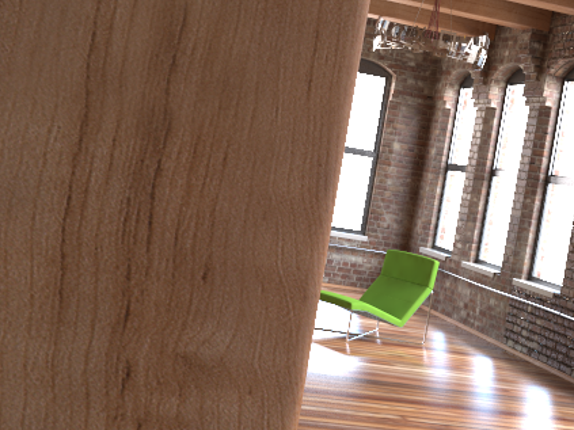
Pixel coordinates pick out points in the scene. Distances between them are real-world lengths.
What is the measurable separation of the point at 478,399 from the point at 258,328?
800 cm

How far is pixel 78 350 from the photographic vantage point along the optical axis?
65cm

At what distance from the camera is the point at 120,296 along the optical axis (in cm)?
65

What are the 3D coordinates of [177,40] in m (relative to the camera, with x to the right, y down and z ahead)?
(-0.06, -0.09, 0.65)

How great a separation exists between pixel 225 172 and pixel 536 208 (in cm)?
1118

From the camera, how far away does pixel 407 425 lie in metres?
7.18

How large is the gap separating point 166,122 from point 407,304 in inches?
400

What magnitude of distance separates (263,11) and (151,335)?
0.61ft

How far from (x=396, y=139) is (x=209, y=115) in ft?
46.9

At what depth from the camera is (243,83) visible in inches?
25.9

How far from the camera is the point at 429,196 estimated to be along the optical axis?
14.5 m

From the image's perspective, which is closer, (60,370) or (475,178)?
(60,370)

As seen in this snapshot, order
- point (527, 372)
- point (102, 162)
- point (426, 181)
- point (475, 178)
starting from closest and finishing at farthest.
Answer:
point (102, 162), point (527, 372), point (475, 178), point (426, 181)

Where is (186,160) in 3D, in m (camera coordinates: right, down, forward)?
(-0.05, -0.03, 0.66)

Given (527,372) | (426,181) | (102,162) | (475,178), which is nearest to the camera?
(102,162)

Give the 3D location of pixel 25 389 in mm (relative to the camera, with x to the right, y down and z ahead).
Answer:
(-137, 92, 647)

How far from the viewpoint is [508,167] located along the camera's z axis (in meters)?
12.6

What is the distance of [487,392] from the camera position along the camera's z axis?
881cm

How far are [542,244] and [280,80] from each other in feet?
36.3

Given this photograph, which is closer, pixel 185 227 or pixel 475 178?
pixel 185 227

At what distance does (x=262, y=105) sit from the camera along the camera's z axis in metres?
0.66

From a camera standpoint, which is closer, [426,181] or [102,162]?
[102,162]

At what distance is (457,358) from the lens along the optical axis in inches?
407
